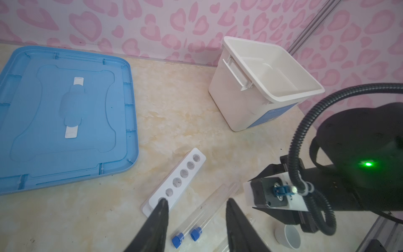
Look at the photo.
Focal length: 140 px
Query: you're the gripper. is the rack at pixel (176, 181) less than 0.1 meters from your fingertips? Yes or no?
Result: No.
